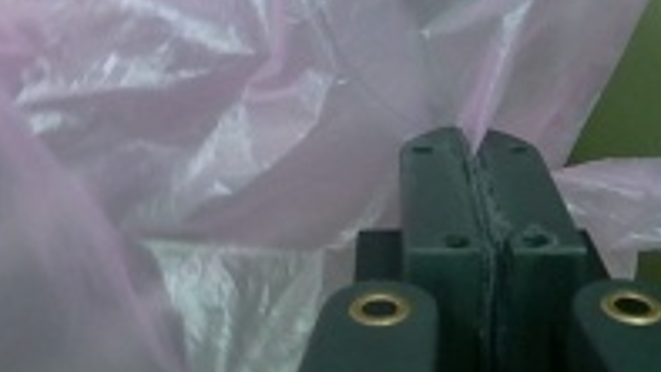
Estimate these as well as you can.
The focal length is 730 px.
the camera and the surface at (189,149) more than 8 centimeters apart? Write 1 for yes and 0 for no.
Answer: 1
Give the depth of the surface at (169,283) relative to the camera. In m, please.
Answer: 0.145 meters
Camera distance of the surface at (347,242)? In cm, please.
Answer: 13.8 centimeters
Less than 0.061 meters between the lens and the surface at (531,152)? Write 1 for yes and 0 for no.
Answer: 0
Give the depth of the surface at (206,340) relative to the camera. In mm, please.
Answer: 138 millimeters
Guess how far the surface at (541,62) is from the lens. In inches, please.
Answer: 5.1 inches
